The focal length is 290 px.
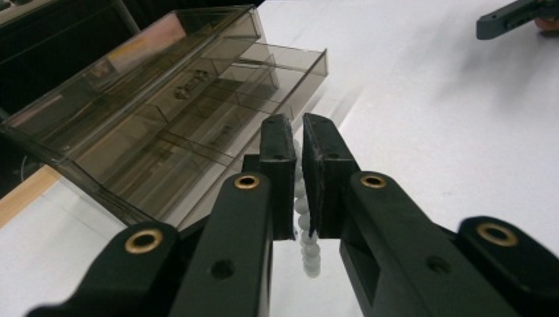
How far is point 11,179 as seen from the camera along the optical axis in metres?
1.244

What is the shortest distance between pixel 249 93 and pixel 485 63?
259 millimetres

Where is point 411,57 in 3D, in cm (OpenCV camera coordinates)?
(16.0, -12.2, 34.7)

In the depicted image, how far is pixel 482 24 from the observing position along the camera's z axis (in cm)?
23.8

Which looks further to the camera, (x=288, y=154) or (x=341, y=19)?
(x=341, y=19)

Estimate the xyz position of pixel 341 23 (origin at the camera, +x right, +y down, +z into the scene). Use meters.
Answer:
(0.099, -0.216, 0.458)

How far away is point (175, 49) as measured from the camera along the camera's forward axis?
1.139 feet

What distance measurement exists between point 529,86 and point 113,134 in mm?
368

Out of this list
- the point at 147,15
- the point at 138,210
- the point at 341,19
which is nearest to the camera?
the point at 138,210

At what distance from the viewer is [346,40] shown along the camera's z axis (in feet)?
1.360

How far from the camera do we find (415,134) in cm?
26.4

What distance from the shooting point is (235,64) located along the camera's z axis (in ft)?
0.971

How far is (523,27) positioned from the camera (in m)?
0.335

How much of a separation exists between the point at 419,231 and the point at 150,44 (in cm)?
36.6

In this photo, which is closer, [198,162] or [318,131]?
[318,131]

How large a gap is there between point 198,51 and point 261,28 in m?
0.095

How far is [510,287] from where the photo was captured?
0.170ft

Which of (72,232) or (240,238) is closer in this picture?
(240,238)

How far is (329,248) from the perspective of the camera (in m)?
0.212

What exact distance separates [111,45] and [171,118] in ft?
5.379

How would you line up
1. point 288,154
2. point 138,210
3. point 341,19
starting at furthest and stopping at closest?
1. point 341,19
2. point 138,210
3. point 288,154

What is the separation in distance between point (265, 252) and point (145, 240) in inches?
1.11

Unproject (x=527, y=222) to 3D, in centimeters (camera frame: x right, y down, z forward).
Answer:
(16.6, 4.3, 19.1)
